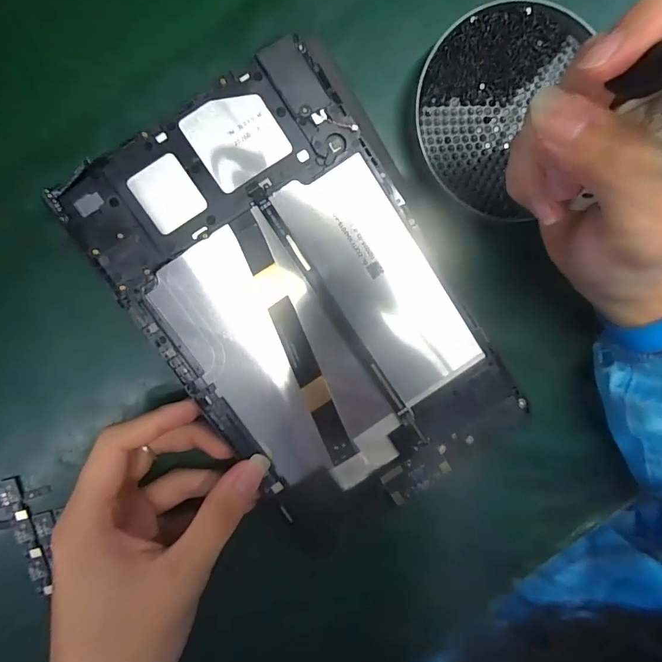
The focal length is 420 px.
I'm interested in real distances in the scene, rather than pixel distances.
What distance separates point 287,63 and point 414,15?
87mm

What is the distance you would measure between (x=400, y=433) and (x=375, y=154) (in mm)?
154

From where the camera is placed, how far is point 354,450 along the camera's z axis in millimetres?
241

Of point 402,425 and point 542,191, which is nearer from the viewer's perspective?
point 542,191

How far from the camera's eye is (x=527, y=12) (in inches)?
8.39

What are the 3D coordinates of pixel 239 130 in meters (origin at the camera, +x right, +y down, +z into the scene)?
(-0.047, -0.101, 0.207)

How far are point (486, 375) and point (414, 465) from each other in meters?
0.066

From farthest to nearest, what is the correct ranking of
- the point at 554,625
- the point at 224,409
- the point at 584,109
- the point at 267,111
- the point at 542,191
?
1. the point at 554,625
2. the point at 224,409
3. the point at 267,111
4. the point at 542,191
5. the point at 584,109

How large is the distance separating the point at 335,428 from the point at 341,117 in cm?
16.7

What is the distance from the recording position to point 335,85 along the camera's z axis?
209mm

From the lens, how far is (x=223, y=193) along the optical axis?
21.2cm

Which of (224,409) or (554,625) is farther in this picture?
(554,625)

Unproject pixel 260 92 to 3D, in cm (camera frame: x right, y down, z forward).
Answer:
(-3.6, -12.0, 20.5)

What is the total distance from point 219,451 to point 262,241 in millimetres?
121

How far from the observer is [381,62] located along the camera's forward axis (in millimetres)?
226

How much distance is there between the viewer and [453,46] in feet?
0.713

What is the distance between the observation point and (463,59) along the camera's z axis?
22.0cm

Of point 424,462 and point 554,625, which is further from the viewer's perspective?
point 554,625

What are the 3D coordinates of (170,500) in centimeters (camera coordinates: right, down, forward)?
(-9.1, 9.6, 24.6)

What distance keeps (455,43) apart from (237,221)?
15.4cm

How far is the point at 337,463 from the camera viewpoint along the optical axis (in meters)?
0.242

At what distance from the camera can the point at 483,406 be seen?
0.239 meters

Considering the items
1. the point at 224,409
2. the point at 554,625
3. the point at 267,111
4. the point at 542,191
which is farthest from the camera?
the point at 554,625
